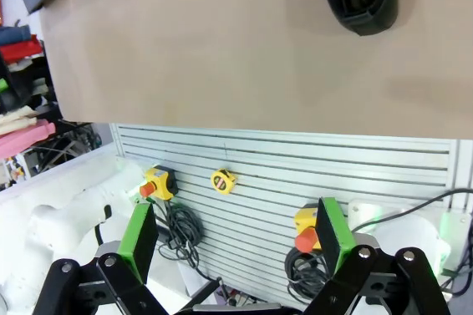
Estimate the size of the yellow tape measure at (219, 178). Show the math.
Physical span ≈ 6.0 cm
Endpoints: (213, 173), (232, 188)
Apparent span = √((232 − 213)² + (188 − 173)²) = 24 px
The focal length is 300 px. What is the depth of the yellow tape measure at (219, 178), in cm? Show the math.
Depth = focal length × physical span ÷ apparent span = 300 × 6.0 ÷ 24 = 75.0 cm
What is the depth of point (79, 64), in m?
0.745
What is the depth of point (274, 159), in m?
0.631
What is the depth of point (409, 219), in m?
0.450
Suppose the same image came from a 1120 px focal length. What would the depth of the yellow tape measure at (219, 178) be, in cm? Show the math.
Depth = focal length × physical span ÷ apparent span = 1120 × 6.0 ÷ 24 = 280.0 cm
